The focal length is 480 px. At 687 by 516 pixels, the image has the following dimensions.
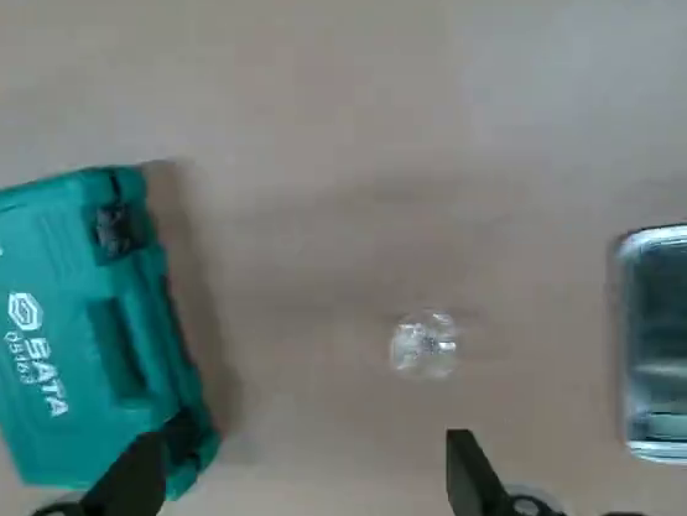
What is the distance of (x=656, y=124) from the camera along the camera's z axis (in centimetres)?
36.1

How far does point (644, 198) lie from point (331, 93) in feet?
0.882

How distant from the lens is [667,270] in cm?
35.8

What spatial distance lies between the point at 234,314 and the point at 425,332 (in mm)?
203

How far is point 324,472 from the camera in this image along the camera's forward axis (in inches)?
20.83

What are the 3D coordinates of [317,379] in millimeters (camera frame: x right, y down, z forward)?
(-27, 128, 502)

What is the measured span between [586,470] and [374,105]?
38.5cm

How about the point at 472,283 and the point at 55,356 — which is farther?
the point at 55,356

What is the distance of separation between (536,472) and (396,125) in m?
0.351

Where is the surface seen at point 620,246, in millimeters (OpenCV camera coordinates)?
(223, -9, 387)

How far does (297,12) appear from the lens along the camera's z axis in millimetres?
415

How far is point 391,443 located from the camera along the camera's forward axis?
49.5 cm

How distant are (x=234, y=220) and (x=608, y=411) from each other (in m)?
0.391

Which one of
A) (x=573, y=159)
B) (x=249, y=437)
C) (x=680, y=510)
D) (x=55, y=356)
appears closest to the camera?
(x=573, y=159)

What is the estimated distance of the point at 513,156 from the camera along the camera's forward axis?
15.54 inches

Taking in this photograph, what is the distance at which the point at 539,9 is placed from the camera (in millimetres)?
364

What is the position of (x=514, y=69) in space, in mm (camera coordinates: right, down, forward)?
(134, -148, 378)

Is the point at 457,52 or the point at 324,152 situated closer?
the point at 457,52

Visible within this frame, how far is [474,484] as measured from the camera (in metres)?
0.108

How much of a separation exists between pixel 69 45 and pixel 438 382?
507 mm

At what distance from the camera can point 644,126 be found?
0.363 m

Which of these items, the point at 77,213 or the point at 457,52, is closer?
the point at 457,52

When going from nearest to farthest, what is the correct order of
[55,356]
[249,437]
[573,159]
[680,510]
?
[573,159] → [680,510] → [55,356] → [249,437]
